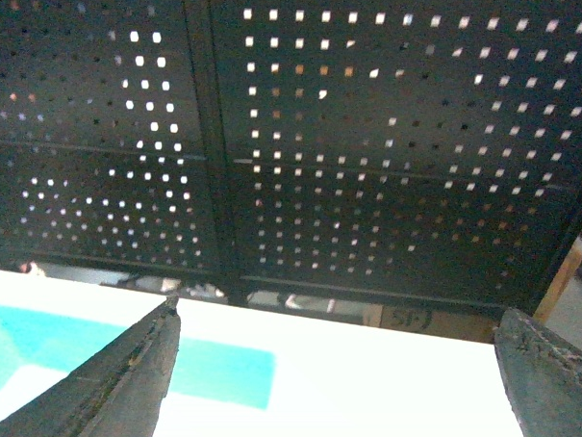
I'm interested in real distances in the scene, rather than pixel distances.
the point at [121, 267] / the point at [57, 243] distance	0.158 m.
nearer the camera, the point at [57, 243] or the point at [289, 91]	The point at [289, 91].
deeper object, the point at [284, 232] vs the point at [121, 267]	The point at [121, 267].
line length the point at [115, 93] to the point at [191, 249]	0.341 m.
